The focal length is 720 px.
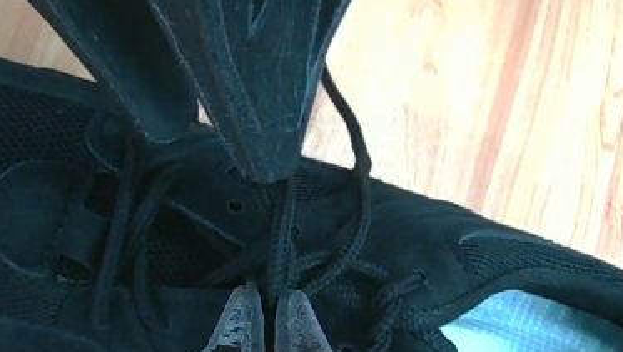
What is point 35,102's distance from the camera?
0.587 ft

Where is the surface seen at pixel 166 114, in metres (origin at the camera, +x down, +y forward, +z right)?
(-0.014, 0.161, -0.033)

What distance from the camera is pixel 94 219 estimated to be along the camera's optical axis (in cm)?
17.4

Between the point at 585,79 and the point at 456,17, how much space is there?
0.206 ft

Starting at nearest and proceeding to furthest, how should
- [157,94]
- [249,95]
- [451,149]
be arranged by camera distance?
1. [249,95]
2. [157,94]
3. [451,149]

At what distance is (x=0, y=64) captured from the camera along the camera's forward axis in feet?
0.60

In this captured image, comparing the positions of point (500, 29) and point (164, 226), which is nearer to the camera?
point (164, 226)

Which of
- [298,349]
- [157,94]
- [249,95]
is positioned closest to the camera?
[298,349]

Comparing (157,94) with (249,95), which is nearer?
(249,95)

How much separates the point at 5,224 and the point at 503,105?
202 mm

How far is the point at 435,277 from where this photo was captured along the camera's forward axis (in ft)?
0.52

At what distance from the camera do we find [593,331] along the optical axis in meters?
0.22

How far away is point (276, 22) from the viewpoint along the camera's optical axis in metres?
0.13

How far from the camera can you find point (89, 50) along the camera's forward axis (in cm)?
14.1

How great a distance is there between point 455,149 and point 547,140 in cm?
4.2

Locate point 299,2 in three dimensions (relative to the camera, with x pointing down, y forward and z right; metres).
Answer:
(-0.032, 0.134, -0.002)

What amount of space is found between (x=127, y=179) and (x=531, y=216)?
18.1cm

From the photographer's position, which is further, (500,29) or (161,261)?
(500,29)

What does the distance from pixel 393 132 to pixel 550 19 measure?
0.09 m

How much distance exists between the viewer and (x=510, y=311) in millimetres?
213

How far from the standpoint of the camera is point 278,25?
0.13m

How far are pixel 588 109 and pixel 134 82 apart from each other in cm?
22.1

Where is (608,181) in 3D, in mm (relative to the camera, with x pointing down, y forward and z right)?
(2, 307, 124)
